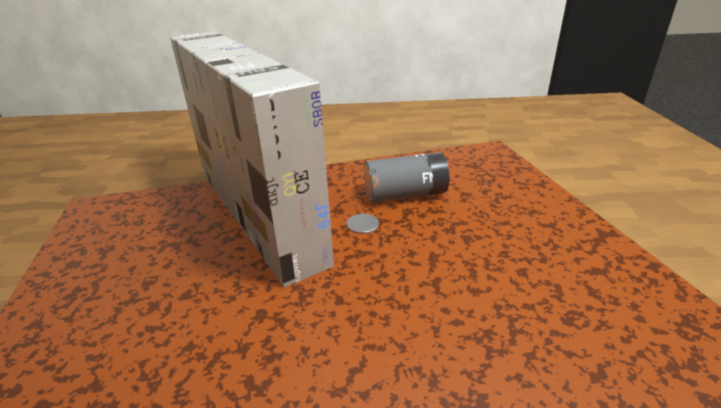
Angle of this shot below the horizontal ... 32°
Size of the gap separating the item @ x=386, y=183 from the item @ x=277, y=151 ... 6 centimeters
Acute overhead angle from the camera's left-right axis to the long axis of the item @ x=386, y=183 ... 12°
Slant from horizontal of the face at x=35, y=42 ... 90°
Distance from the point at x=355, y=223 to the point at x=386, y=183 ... 4 centimeters
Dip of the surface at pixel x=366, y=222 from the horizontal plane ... 0°
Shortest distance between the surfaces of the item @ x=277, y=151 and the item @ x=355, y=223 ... 3 centimeters
